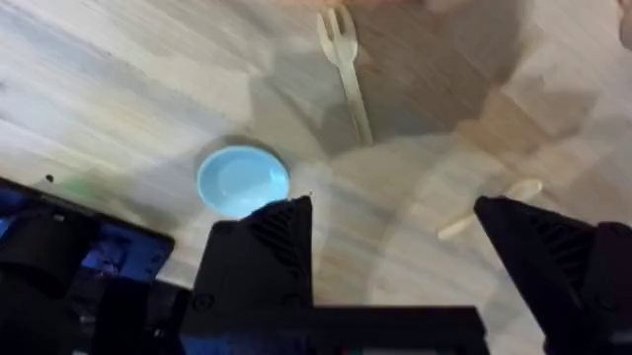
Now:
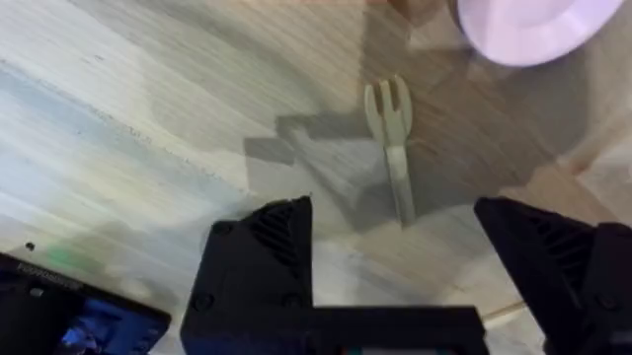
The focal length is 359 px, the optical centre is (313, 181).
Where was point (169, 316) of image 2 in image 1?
[172, 239]
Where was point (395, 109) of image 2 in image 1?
[342, 35]
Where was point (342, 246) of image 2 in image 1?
[313, 164]
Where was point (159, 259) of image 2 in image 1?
[159, 185]
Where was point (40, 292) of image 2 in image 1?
[62, 217]
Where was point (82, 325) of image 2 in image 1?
[99, 249]
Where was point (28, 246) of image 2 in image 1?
[47, 178]
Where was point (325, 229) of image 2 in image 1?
[300, 150]
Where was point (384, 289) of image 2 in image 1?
[354, 204]
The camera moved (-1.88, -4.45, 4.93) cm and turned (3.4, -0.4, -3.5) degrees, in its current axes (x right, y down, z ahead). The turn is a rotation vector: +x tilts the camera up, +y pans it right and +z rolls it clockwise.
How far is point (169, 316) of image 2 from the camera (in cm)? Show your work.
Same point in image 1: (172, 239)
Lens distortion: small
Corrected for the turn = (172, 239) rotated by (-3.4, 0.4, 3.5) degrees = (169, 252)
Disparity in y = 252 - 316 = -64 px
Pixels from centre = 252 - 181 = 71 px
Depth = (focal length · move down - pixels from centre · move ahead) / disparity = (359 · (-4.45) - 71 · 4.93) / (-64) = (-1597.55 - 350.03) / (-64) = -1947.58 / (-64) = 30.4 cm
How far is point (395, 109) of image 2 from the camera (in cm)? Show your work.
Same point in image 1: (342, 35)
Lens distortion: small
Corrected for the turn = (342, 35) rotated by (-3.4, 0.4, 3.5) degrees = (352, 61)
Disparity in y = 61 - 109 = -48 px
Pixels from centre = 61 - 181 = -120 px
Depth = (focal length · move down - pixels from centre · move ahead) / disparity = (359 · (-4.45) - (-120) · 4.93) / (-48) = (-1597.55 - (-591.6)) / (-48) = -1005.95 / (-48) = 21.0 cm
